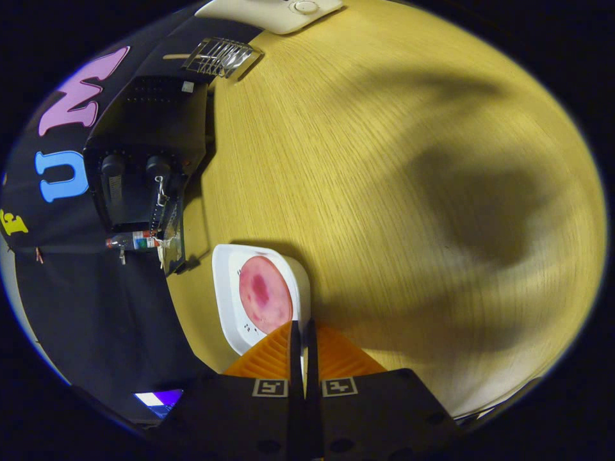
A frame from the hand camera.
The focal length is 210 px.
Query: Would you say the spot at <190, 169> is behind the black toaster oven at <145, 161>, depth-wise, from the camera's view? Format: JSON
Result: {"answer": true}
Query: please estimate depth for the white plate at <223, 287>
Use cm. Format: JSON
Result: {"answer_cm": 22.8}
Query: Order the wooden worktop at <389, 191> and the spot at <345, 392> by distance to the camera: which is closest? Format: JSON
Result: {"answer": "spot at <345, 392>"}
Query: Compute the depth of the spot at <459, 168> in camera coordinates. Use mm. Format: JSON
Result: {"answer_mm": 84}
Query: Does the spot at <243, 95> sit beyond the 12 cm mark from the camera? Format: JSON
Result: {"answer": true}
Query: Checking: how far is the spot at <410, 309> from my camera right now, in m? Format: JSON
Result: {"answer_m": 0.105}
